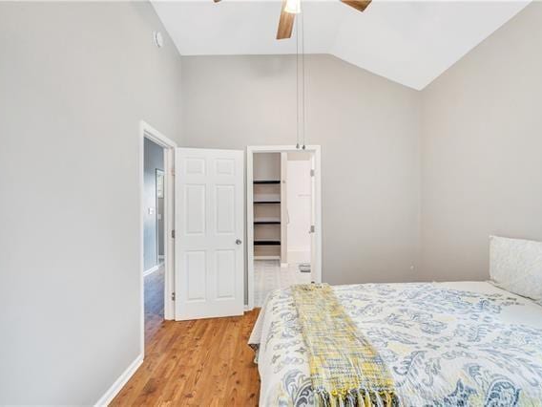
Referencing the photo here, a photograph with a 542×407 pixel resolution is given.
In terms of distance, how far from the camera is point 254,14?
102 inches

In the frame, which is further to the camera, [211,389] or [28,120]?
[211,389]

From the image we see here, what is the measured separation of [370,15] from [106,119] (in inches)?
105

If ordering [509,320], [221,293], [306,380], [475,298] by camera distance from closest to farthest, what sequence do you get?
[306,380] → [509,320] → [475,298] → [221,293]

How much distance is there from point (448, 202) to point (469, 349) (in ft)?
6.86

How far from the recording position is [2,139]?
1.01m

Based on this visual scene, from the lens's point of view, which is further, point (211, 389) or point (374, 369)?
point (211, 389)

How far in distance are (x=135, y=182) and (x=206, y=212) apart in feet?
3.35

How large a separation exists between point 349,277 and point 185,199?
232 cm

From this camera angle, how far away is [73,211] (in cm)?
139

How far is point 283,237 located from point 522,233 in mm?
4009

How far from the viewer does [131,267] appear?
1990 millimetres

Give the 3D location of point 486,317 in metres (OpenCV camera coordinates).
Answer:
(1.26, 0.67, 1.49)

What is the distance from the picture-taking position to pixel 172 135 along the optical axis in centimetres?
287

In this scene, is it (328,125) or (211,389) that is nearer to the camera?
(211,389)

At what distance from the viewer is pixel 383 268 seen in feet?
10.8

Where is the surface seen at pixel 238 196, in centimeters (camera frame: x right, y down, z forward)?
(-42, -9, 307)

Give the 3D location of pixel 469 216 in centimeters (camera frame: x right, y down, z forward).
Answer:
(199, 13, 254)

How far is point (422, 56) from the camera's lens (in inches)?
109

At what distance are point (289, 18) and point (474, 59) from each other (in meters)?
1.87

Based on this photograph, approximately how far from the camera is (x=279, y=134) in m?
3.26

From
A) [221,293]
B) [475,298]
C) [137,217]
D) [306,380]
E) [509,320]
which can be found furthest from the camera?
[221,293]

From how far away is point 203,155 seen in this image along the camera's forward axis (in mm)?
2964
